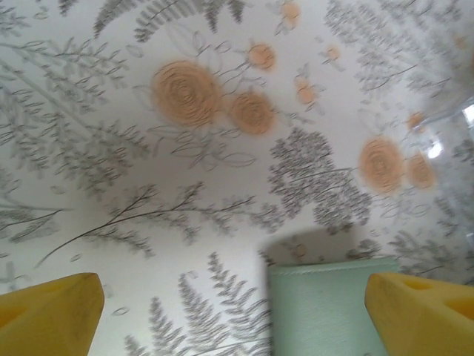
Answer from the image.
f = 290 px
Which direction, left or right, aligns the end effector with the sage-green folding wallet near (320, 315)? The sage-green folding wallet near (320, 315) is positioned to the gripper's right.
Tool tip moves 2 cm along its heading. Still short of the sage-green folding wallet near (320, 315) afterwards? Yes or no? yes
